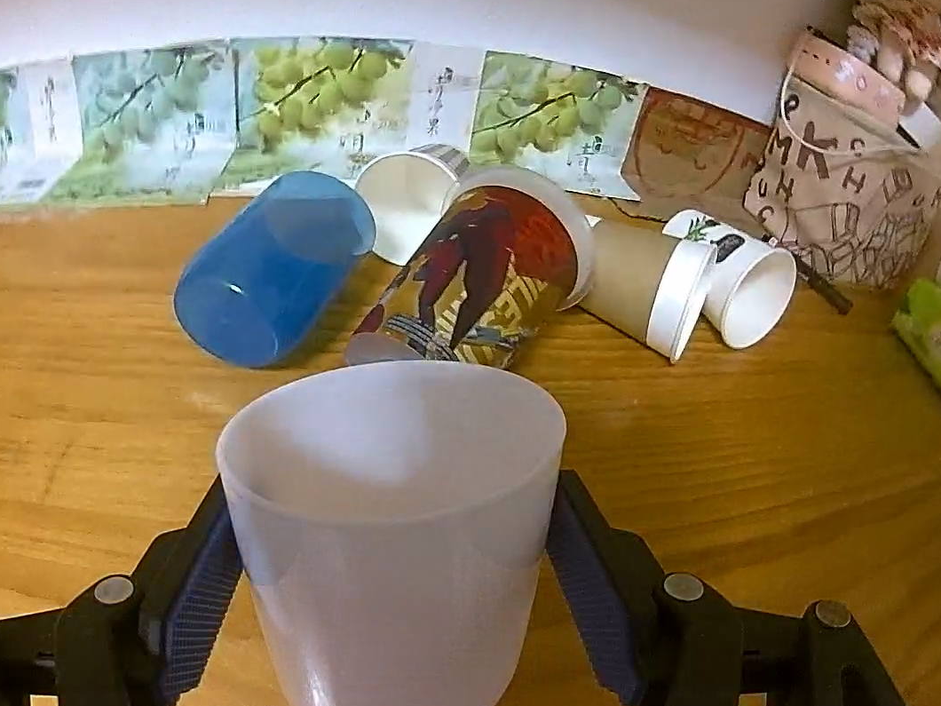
<question>Tallying items from right to left across the image, does the blue cup located at (256,289) get tallied before the printed paper cup located at (508,253)?</question>
<answer>no</answer>
<question>Would a student be correct in claiming the camera is closer to the translucent white cup located at (390,497) than to the printed paper cup located at (508,253)?</question>
<answer>yes</answer>
<question>To move the view from the printed paper cup located at (508,253) over to the blue cup located at (256,289), should the camera pan right or left?</question>
<answer>left</answer>
<question>If a banner gradually covered the image from the bottom up, which of the translucent white cup located at (390,497) or the blue cup located at (256,289) would be hidden first?</question>
<answer>the translucent white cup</answer>
